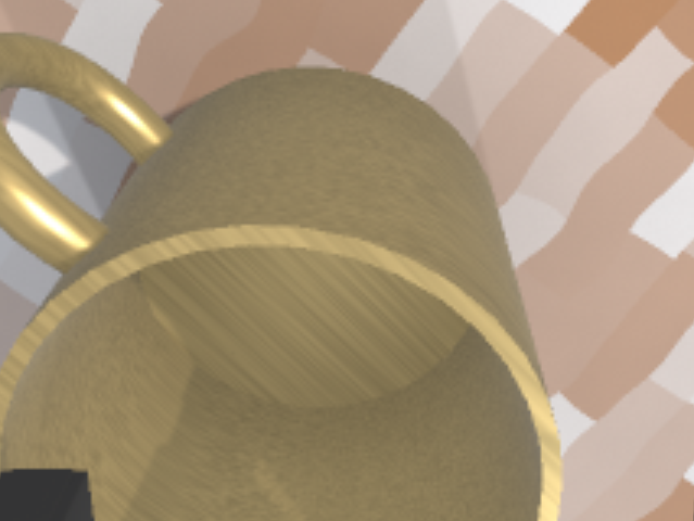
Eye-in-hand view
The mug at (268, 382) lies at a distance from pixel (219, 398) of about 1.3 centimeters.
The camera sees the mug at (268, 382) at a depth of 24.9 centimeters.
The nearer to the camera, of pixel (620, 516) and pixel (226, 40), is pixel (226, 40).
Measured from the camera, pixel (607, 434) is 25.6 centimeters away.
Given pixel (219, 398) and pixel (30, 245), the farther one from the lens is pixel (219, 398).
